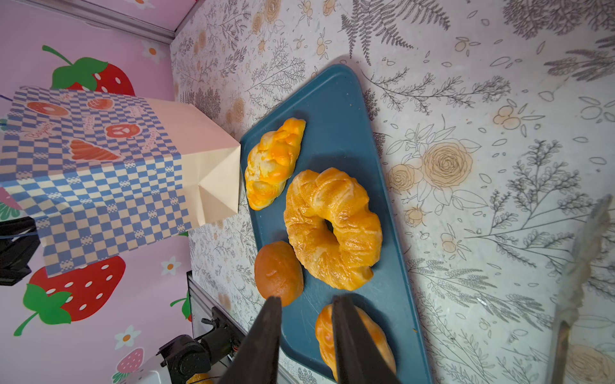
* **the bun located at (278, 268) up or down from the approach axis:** down
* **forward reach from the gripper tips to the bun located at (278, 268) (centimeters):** 17
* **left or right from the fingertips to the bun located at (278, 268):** left
